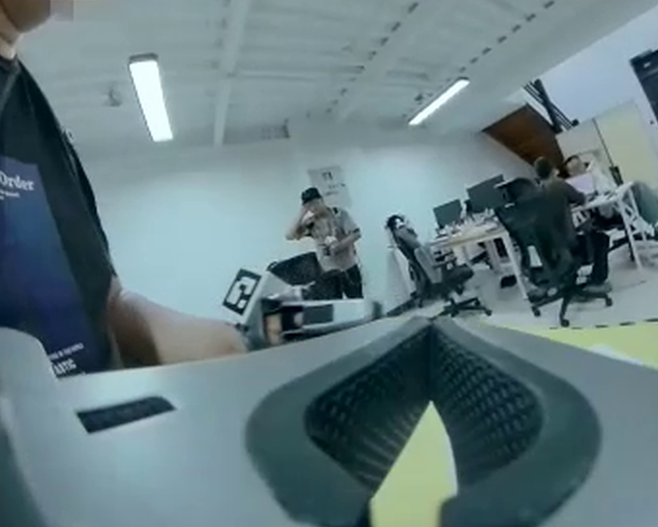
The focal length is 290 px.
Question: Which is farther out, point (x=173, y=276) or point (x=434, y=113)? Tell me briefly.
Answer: Looks like point (x=434, y=113).

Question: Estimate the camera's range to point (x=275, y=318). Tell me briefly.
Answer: It's about 0.34 metres away.

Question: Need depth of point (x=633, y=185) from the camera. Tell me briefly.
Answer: The camera is 1.48 metres from point (x=633, y=185).

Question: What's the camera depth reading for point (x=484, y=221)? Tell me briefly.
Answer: Roughly 3.02 metres from the viewpoint.

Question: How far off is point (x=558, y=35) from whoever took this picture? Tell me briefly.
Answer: It's about 2.07 metres away.

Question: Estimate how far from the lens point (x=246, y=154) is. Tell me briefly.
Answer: 3.65 metres, roughly.

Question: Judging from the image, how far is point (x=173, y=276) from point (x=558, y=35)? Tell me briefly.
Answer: The distance is about 5.37 metres.

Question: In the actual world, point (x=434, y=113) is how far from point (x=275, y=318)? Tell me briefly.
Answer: I'd say 4.95 metres.

